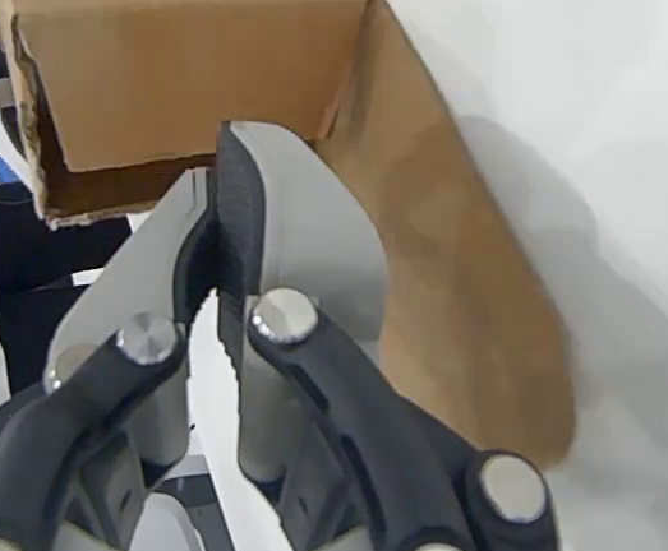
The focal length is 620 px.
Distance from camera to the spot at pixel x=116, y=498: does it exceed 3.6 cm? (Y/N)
Y

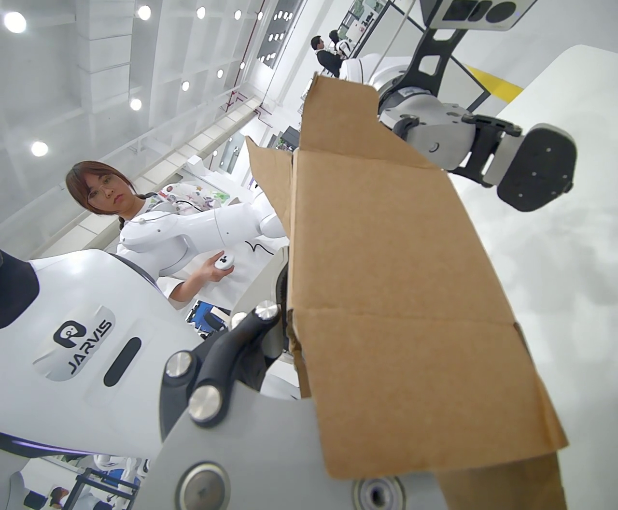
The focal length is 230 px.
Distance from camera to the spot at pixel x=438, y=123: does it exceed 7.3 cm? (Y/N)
Y

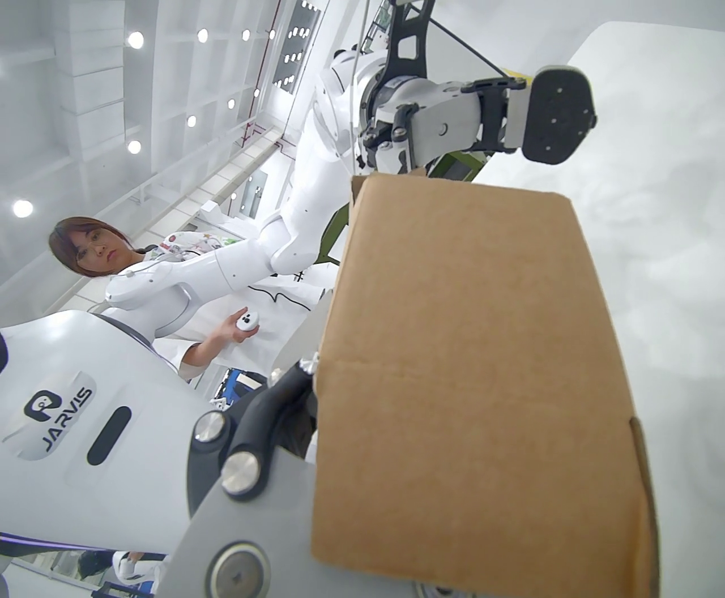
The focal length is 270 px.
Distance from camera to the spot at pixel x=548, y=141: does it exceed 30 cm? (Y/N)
N

